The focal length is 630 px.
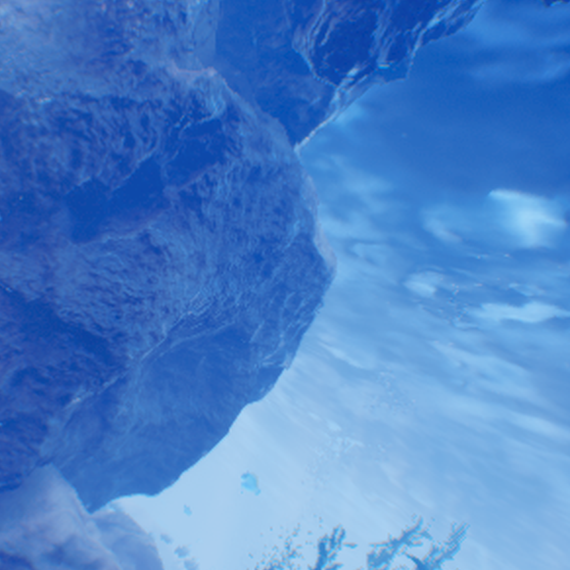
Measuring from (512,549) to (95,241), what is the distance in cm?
2652

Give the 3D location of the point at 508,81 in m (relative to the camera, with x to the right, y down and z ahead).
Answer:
(3.62, -3.36, 11.05)

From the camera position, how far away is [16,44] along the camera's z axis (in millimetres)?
8211

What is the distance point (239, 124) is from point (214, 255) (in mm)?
2039

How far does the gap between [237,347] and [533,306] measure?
732cm

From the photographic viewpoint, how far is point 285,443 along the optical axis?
145ft

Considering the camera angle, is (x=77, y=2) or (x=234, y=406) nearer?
(x=77, y=2)

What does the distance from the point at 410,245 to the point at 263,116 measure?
690 cm

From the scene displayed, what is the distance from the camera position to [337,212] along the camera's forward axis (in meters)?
17.4

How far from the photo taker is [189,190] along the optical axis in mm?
9395

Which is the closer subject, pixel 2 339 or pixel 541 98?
pixel 2 339

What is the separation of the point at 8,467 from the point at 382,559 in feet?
32.0

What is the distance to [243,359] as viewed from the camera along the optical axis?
1181 cm

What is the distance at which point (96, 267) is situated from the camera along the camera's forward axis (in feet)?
27.9

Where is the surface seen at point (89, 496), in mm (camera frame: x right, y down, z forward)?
(-3768, 4032, 11417)

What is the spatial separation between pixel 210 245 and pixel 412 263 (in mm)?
8387

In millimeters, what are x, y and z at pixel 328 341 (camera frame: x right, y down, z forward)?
(1519, 2268, 24765)

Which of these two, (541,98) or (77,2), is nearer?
(77,2)

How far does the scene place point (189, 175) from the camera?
9520mm

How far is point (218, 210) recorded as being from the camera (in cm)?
982

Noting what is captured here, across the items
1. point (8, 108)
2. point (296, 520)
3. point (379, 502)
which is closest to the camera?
point (8, 108)

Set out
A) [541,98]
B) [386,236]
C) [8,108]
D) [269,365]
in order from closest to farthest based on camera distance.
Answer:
[8,108], [541,98], [269,365], [386,236]

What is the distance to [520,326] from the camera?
52.3ft
